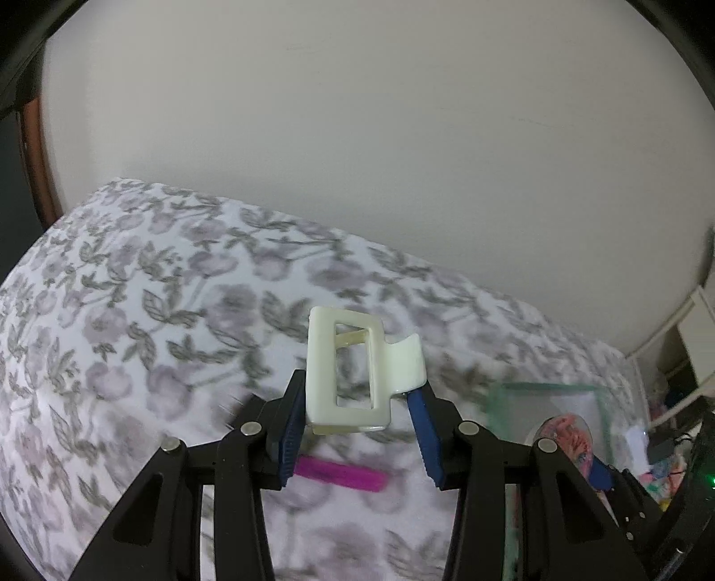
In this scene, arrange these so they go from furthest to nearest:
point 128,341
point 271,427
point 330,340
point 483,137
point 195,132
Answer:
point 195,132
point 483,137
point 128,341
point 330,340
point 271,427

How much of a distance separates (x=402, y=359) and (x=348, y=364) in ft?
0.541

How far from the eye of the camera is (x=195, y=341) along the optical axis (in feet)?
0.803

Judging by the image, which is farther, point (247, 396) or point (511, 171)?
point (511, 171)

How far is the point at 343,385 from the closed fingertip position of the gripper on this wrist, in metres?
0.133

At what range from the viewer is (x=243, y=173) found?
15.21 inches

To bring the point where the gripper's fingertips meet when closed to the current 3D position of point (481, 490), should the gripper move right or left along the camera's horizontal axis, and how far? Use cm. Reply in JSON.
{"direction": "right", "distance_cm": 3.0}

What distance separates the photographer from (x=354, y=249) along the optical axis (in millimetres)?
382

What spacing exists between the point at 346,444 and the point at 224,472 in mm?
186

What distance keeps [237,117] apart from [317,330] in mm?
405

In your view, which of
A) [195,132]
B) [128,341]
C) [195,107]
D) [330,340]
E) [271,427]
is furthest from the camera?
[195,132]

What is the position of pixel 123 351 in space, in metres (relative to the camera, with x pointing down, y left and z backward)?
(0.047, 0.247, -0.211)

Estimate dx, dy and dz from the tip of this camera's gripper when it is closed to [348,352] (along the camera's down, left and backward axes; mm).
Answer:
(12, 8, -149)

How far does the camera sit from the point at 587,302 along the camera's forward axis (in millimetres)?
385

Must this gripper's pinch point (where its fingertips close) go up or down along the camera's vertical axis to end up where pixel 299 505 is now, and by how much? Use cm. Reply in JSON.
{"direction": "down", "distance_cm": 12.7}

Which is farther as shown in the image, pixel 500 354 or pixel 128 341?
pixel 500 354

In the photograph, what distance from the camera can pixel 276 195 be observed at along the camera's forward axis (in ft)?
1.323

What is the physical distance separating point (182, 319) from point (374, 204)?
0.299m

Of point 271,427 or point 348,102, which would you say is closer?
point 271,427

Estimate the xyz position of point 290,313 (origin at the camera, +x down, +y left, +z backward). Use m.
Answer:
(0.007, 0.071, -0.294)

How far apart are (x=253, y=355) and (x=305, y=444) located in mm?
100

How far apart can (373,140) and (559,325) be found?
1.436ft

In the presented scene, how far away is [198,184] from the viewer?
410 mm

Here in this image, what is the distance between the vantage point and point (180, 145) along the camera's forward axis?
0.362m

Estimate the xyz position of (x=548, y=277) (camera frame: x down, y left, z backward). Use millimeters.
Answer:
(-50, -327, -382)

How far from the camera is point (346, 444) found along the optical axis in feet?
0.726

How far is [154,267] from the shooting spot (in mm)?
285
